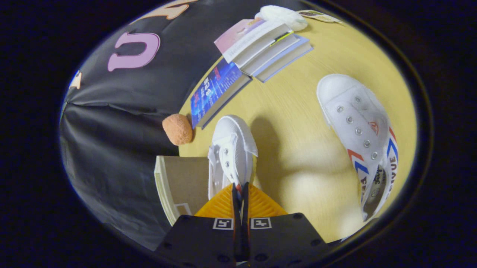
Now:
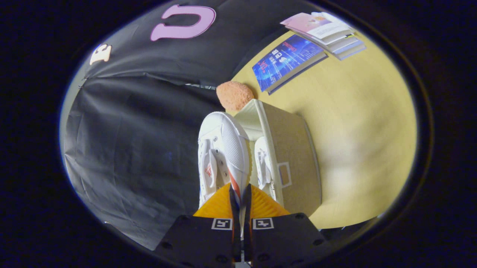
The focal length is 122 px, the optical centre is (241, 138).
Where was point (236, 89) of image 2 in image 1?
[174, 125]
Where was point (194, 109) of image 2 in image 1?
[152, 139]
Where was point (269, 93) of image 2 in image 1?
[202, 128]
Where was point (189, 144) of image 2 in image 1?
[150, 171]
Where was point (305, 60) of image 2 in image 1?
[223, 93]
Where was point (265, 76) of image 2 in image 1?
[196, 111]
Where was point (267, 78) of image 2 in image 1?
[196, 114]
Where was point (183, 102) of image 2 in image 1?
[142, 131]
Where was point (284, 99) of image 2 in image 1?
[210, 134]
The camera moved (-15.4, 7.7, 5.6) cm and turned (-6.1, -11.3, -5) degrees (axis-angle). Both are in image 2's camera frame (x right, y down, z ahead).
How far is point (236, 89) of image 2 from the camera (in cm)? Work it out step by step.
In image 1: (174, 125)
Lens distortion: too large to triangulate
Depth ≈ 42.1 cm
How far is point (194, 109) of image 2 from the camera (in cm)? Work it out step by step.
In image 1: (152, 139)
Lens distortion: too large to triangulate
Depth ≈ 66.7 cm
